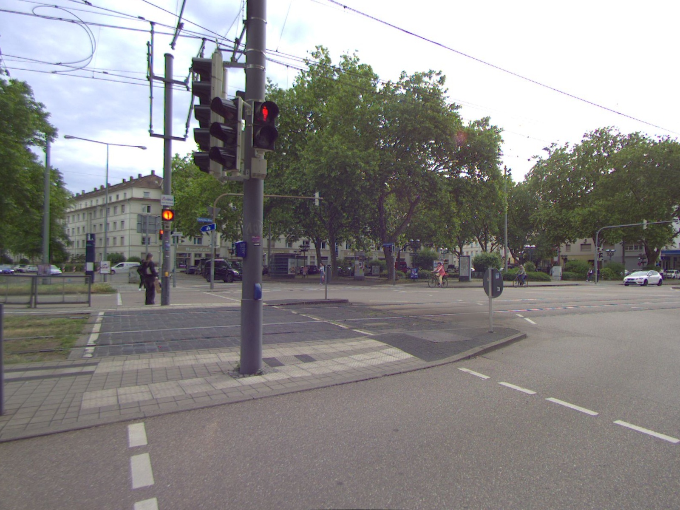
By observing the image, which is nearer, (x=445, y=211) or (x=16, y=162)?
(x=16, y=162)

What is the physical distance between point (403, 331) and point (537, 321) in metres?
3.92

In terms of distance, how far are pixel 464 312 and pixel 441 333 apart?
15.5 feet

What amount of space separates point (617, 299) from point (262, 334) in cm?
1496

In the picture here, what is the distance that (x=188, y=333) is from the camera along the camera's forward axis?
843 centimetres

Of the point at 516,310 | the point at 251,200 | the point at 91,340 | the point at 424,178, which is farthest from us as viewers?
the point at 424,178

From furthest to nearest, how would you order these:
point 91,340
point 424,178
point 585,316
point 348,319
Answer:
point 424,178 > point 585,316 > point 348,319 > point 91,340

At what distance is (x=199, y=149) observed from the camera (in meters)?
5.20

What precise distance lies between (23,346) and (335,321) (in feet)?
19.3

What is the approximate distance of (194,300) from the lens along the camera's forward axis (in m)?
16.6

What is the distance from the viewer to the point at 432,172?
32.3m

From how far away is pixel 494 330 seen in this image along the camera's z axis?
8504mm

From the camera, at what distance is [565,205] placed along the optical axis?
67037 millimetres

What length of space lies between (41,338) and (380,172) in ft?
92.4

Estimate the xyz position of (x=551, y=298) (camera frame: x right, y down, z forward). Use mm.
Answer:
(8751, 1727, 16879)

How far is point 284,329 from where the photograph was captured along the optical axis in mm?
9003

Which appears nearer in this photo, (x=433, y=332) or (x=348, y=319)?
(x=433, y=332)

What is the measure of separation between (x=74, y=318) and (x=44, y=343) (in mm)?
3595

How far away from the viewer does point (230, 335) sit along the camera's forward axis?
331 inches

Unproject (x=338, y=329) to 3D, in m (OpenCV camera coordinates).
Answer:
(-0.04, 1.54, 9.04)

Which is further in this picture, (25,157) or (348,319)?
(25,157)

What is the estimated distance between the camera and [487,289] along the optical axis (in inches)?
323

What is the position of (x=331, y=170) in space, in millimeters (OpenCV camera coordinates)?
(-607, -6034, 31263)
